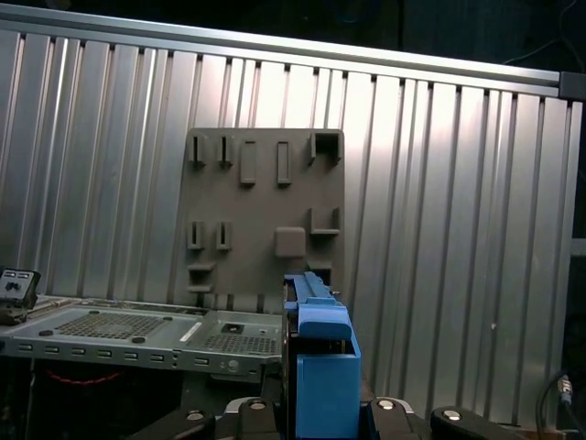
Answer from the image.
(1) What's the distance to the point at (463, 224) from the camera position?
Solution: 48.9 cm
(2) What's the distance from my viewpoint to the point at (422, 164)?
Solution: 49.1 cm
(3) Guess how far the point at (229, 196) is from the lens.
Solution: 47.4 cm
(4) Please estimate how far the point at (488, 52) lies from the point at (463, 224).
Solution: 112.3 cm
(5) How much distance separates the camera from the point at (200, 343)?
Solution: 33.0 cm
(6) ok so the point at (522, 104) and the point at (488, 52), which one is further away from the camera in this shot
Solution: The point at (488, 52)
(7) Please tell me the depth of the point at (95, 149) as seen from the camera.
Solution: 47.7 cm
